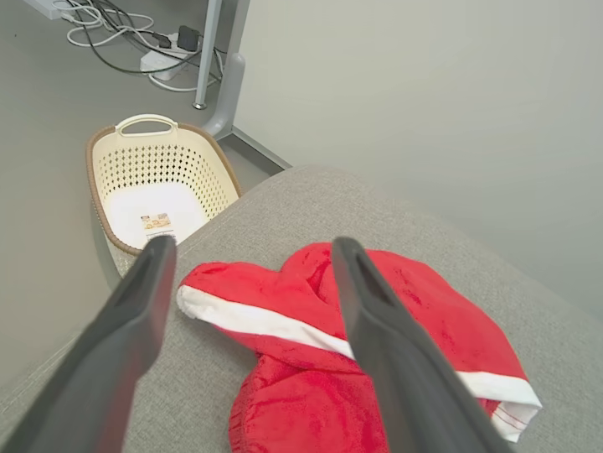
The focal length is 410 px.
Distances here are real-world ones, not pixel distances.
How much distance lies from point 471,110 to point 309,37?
12.19 inches

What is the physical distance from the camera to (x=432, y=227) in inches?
18.79

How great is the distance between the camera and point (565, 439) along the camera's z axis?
321mm

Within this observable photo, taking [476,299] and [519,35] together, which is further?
[519,35]

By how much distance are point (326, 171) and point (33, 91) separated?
933 millimetres

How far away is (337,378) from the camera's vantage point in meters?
0.266

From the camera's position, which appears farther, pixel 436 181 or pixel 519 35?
pixel 436 181

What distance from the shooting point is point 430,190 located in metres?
0.761

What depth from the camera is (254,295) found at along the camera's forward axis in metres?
0.280

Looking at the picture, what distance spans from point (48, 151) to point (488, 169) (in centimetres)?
91.9

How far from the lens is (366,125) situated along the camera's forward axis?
770 mm

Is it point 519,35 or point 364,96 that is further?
point 364,96

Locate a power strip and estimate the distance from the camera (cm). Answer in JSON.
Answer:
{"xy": [43, 2], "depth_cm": 125.7}

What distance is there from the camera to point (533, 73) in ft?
1.929

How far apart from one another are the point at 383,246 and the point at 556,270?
446mm

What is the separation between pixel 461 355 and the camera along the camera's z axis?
0.971 feet

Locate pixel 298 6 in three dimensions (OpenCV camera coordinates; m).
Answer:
(-0.006, -0.390, 0.722)

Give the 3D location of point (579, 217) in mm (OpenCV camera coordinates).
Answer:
(417, -13, 649)
